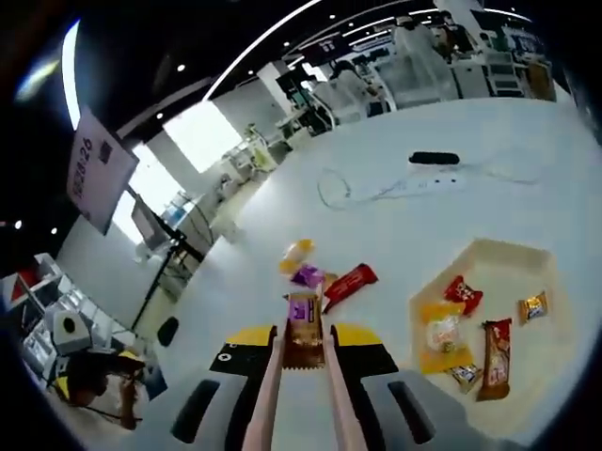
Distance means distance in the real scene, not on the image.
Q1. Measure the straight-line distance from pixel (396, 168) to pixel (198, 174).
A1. 4782 millimeters.

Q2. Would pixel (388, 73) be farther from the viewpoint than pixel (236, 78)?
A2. No.

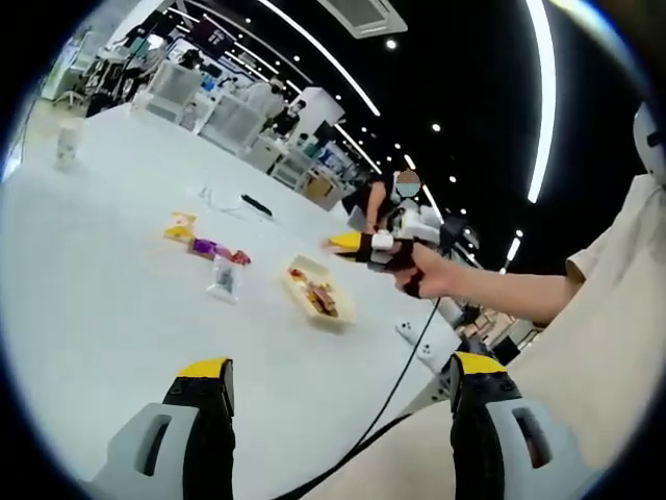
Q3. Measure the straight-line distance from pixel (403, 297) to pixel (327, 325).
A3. 839 millimeters.

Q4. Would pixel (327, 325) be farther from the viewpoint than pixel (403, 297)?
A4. No.

